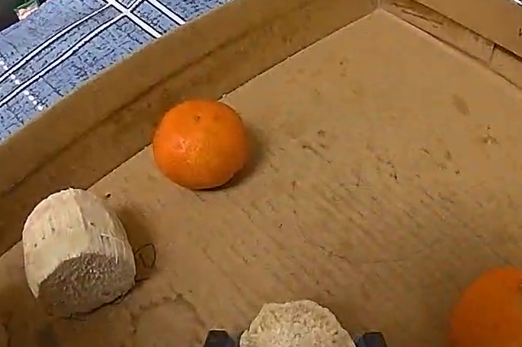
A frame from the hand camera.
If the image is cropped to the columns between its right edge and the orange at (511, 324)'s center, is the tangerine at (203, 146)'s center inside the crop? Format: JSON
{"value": "no"}
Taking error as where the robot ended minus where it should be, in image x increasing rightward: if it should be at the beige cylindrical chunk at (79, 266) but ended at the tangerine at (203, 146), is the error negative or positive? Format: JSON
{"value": "positive"}
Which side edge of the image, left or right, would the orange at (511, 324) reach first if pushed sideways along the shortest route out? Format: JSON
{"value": "right"}
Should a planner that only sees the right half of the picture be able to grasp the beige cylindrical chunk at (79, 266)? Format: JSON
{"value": "no"}
